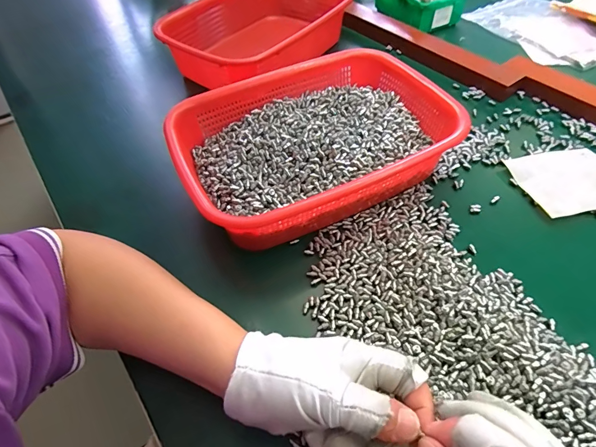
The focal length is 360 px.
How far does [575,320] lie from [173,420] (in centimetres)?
33.4

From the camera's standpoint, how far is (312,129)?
0.40 m

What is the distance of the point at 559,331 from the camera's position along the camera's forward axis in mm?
292

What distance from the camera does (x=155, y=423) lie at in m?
0.26

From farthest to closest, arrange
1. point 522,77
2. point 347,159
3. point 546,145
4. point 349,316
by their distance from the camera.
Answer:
point 522,77 → point 546,145 → point 347,159 → point 349,316

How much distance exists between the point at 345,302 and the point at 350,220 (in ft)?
0.31

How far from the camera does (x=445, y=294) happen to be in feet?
0.98

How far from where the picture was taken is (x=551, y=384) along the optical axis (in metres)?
0.26

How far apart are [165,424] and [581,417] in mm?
295

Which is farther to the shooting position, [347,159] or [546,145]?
[546,145]

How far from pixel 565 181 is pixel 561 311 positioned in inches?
6.29

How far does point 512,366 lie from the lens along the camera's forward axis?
26.6cm

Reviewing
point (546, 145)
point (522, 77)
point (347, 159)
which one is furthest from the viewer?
point (522, 77)

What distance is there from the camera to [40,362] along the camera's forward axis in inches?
9.40

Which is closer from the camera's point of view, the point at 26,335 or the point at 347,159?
the point at 26,335

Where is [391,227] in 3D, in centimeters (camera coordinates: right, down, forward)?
(9.4, 0.4, 35.9)

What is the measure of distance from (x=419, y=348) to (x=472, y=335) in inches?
1.67

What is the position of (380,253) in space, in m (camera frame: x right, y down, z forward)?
(0.079, 0.029, 0.343)

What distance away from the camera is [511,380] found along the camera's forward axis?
263 millimetres

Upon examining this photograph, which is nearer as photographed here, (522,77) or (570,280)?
(570,280)

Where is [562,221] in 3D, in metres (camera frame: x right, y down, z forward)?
(0.266, -0.002, 0.358)

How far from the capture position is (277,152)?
383mm

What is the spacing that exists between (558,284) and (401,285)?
0.14 meters
